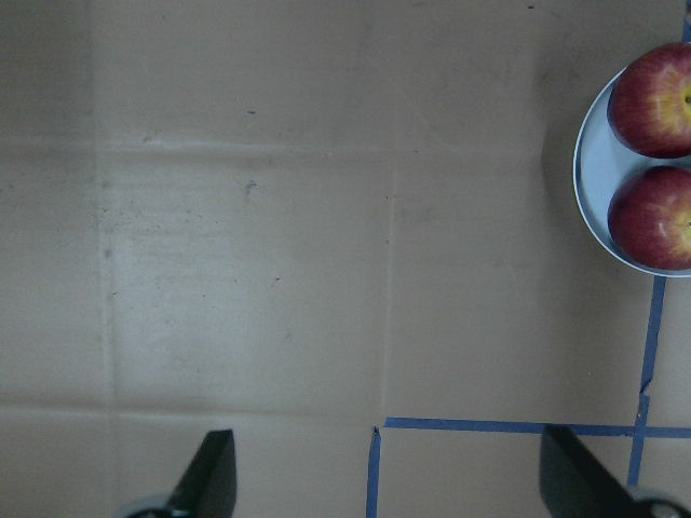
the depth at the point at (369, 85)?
408 millimetres.

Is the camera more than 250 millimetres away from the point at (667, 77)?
Yes.

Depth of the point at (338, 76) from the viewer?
407 millimetres.

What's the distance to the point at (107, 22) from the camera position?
406 millimetres.

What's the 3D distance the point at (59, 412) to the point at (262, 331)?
203 millimetres.

